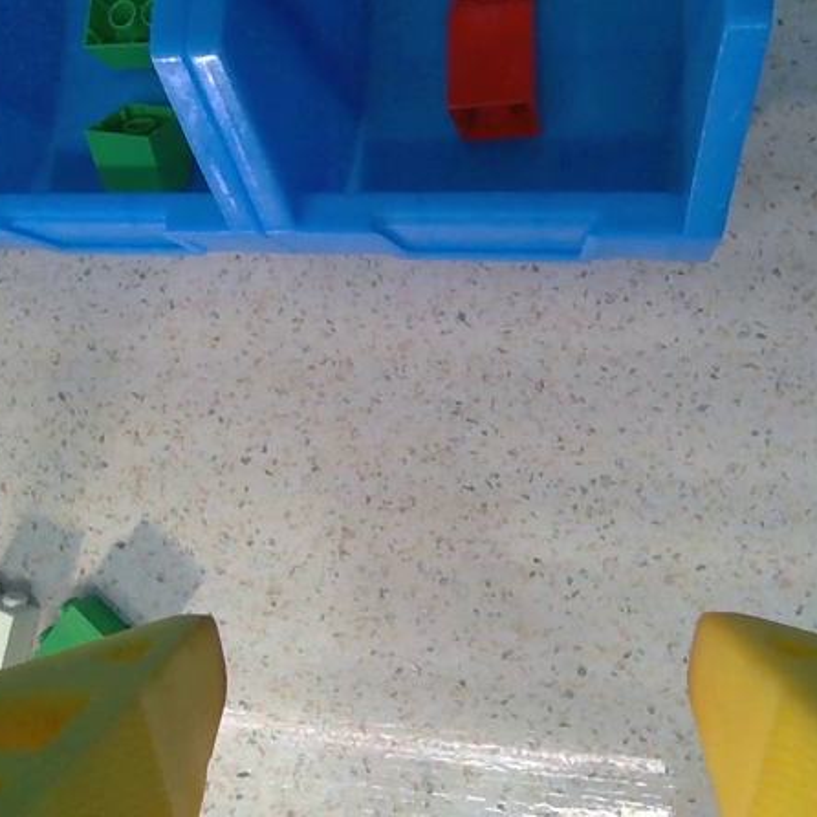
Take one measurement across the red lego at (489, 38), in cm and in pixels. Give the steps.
Real size ≈ 3.1 cm
Opposite edges: (449, 40), (533, 37)
Size in pixels = √((533 − 449)² + (40 − 37)²) = 84 px
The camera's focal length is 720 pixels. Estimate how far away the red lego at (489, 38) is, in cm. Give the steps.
Depth = focal length × real size ÷ size in pixels = 720 × 3.1 ÷ 84 = 26.6 cm
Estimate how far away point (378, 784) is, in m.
0.285
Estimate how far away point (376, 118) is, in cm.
30.0
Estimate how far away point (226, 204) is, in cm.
24.0
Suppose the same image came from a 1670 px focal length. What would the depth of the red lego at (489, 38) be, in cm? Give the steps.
Depth = focal length × real size ÷ size in pixels = 1670 × 3.1 ÷ 84 = 61.6 cm
